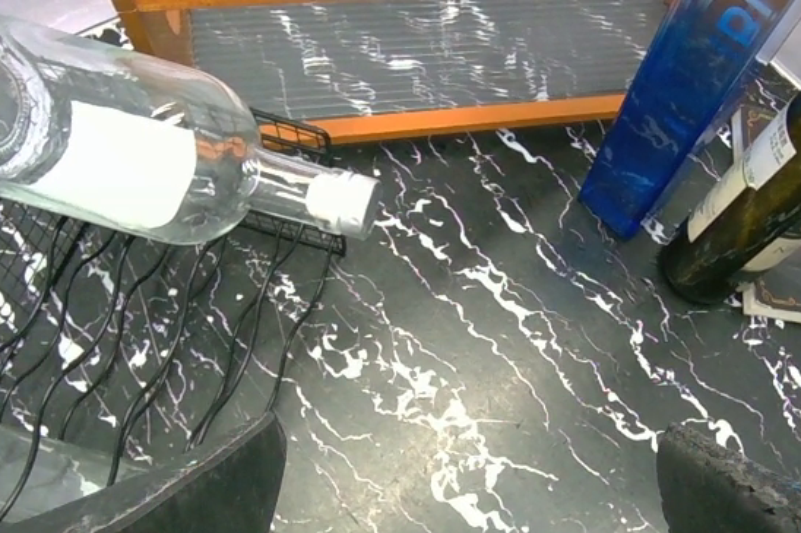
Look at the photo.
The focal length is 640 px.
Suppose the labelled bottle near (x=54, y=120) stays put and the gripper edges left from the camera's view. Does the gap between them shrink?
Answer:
yes
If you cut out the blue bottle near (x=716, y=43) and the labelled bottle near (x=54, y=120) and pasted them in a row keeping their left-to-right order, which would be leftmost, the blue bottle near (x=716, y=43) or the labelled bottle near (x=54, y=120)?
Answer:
the labelled bottle
